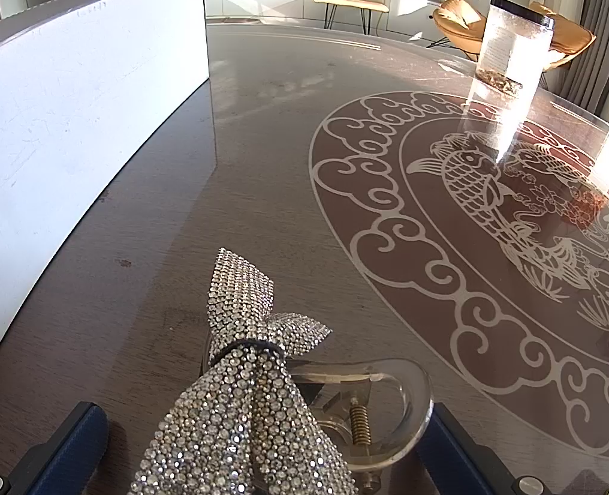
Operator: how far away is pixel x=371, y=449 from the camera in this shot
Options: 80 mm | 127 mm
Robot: 80 mm
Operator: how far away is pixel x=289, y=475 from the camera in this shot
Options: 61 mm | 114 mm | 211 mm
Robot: 61 mm
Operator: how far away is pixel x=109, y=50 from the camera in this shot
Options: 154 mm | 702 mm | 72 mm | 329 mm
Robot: 154 mm
